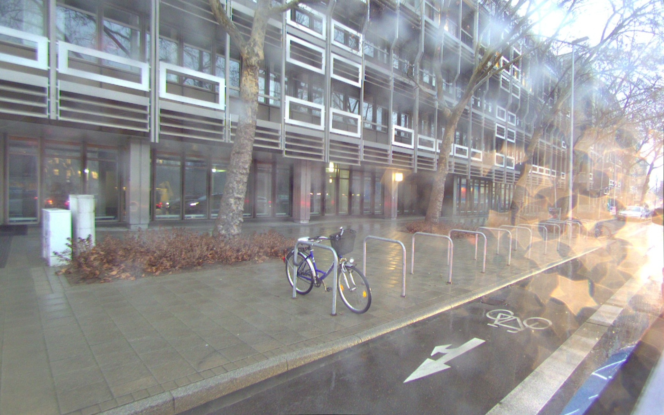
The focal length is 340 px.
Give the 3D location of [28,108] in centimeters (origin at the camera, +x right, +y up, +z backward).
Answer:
(-840, 256, -963)

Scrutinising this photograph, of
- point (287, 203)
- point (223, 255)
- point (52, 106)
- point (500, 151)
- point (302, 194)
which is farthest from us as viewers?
point (500, 151)

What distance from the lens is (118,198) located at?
550 inches

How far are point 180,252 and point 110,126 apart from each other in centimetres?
614

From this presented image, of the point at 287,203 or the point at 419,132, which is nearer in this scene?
the point at 287,203

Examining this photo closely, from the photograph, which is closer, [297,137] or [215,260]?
[215,260]

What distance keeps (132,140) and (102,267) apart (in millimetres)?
6935

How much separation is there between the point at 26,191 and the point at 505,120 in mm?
33026

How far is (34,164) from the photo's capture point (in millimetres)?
12219

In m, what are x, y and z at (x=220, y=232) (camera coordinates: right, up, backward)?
(-2.51, -0.65, -8.06)

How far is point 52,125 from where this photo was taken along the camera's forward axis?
10182 millimetres

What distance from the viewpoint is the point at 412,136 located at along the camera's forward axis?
20785mm

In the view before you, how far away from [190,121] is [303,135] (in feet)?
17.7

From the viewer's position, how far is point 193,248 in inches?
268

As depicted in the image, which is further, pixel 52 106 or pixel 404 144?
pixel 404 144

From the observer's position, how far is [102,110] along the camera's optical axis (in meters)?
10.8

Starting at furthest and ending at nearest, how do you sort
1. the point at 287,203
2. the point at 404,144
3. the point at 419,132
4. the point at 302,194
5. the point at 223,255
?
1. the point at 419,132
2. the point at 287,203
3. the point at 404,144
4. the point at 302,194
5. the point at 223,255

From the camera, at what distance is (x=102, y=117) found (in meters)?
10.8

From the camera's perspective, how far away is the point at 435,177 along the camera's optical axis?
15.4 metres

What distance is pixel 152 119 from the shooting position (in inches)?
425

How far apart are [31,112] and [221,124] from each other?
524 cm

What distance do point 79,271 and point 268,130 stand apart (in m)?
9.36

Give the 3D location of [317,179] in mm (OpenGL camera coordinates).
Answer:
(-634, 1471, -21802)
